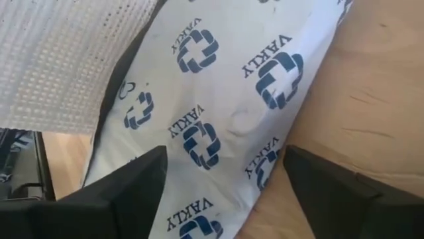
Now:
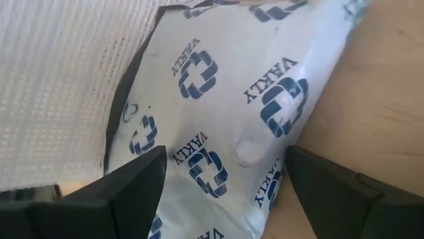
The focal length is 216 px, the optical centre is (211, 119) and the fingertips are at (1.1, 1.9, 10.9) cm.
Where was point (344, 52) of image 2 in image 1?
[335, 35]
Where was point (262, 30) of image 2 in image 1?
[260, 10]
